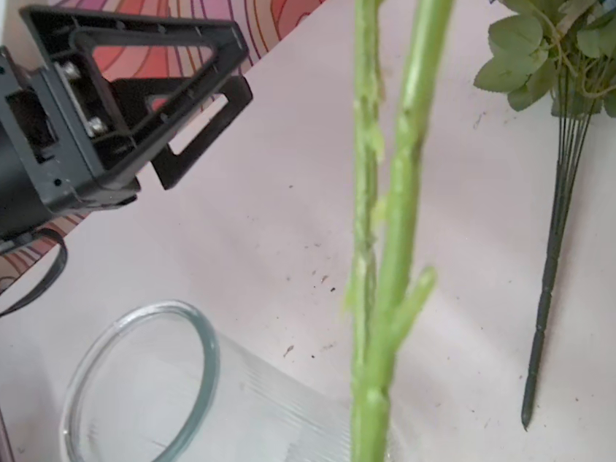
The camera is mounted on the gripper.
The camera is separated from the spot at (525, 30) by 15.1 inches.
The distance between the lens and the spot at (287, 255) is 17.8 inches.
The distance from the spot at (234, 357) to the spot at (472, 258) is 9.4 inches.
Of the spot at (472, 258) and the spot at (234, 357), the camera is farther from the spot at (472, 258).
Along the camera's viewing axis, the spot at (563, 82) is 14.7 inches out.
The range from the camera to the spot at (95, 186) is 7.8 inches.
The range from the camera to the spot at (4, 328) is 22.1 inches.
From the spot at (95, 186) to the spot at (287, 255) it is 10.4 inches.
